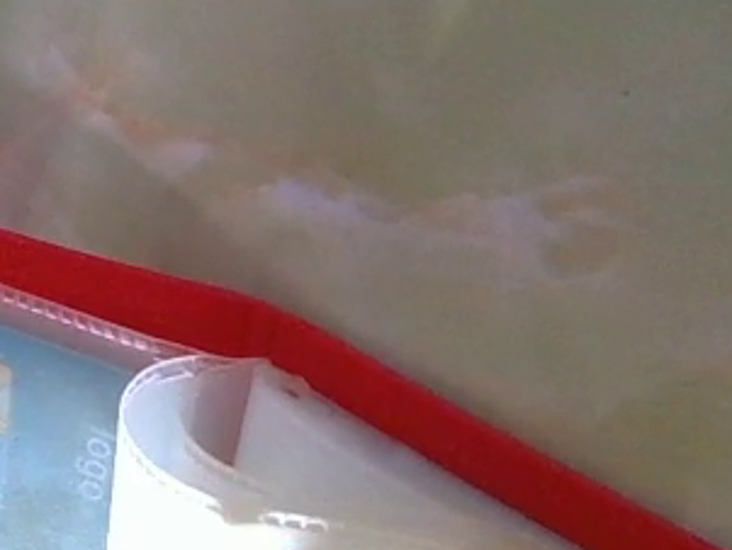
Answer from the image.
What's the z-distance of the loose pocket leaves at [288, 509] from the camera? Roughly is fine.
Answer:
Approximately 10 cm
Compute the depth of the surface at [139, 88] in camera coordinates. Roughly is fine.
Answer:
Approximately 12 cm
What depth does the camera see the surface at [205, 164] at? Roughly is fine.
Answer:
Approximately 11 cm
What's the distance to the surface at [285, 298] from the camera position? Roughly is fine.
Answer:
Approximately 11 cm
